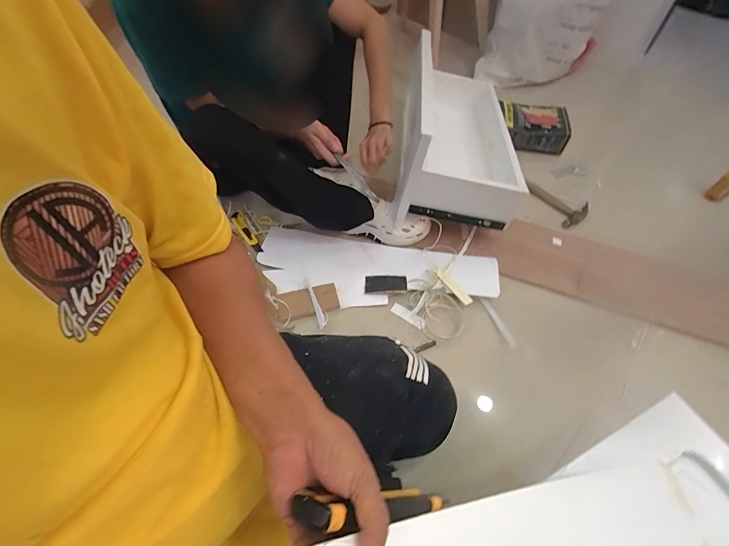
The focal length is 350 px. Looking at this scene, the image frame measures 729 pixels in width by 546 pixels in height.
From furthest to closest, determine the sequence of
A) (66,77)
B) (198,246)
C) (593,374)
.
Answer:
1. (593,374)
2. (198,246)
3. (66,77)

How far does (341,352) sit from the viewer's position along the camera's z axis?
0.519 metres

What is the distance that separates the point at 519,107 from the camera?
1153 mm

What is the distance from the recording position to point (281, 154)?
28.53 inches

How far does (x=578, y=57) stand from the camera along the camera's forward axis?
4.116 ft

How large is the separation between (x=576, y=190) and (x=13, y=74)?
51.67 inches

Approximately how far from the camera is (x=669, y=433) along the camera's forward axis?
16.22 inches

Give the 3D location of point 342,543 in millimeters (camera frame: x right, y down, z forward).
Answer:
(-15, 192, 248)

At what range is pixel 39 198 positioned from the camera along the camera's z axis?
0.574 feet

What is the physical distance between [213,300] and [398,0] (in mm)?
2014

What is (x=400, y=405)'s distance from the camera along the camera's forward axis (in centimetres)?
52.2

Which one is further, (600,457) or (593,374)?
(593,374)

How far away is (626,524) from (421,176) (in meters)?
0.655

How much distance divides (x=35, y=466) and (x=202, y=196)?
0.714 ft

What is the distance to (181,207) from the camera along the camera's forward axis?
0.981 ft

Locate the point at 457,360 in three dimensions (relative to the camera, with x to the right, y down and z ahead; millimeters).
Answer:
(217, 203, 812)

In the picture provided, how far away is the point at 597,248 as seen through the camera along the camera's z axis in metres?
0.920

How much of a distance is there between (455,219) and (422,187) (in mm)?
126

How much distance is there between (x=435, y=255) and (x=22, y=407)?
2.672ft

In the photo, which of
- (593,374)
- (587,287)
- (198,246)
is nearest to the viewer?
(198,246)

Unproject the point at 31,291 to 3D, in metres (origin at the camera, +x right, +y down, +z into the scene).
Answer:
(-0.167, 0.010, 0.176)

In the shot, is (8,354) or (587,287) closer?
(8,354)

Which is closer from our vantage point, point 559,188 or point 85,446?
point 85,446
